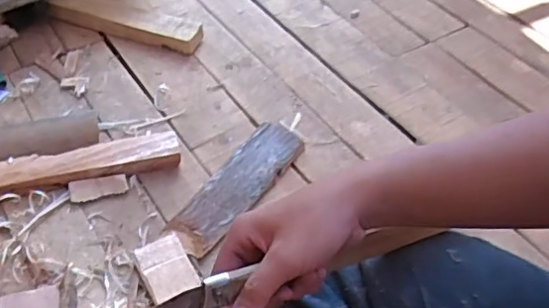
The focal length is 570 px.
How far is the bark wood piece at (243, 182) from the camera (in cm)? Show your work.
Edge pixels: (293, 130), (184, 244)
Real span: about 21.8 cm
Apparent span = sqrt((293 - 184)^2 + (244 - 130)^2) = 158 px
Depth = focal length * real span / apparent span = 570 * 21.8 / 158 = 78.6 cm
